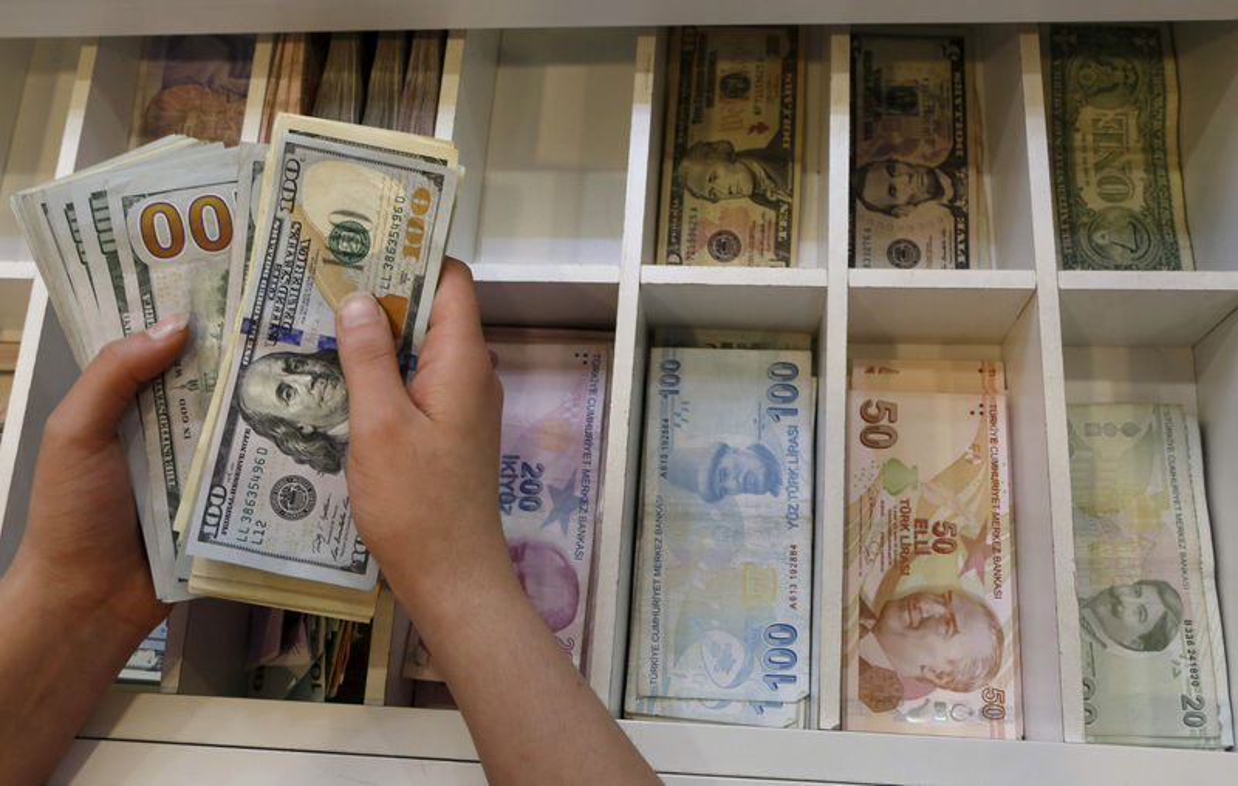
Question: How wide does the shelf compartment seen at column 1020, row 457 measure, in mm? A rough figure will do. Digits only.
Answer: 85

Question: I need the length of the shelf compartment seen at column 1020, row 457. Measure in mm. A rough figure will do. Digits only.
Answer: 182

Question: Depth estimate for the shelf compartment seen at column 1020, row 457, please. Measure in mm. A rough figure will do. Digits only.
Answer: 600

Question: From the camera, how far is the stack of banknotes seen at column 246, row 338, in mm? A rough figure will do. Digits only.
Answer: 529

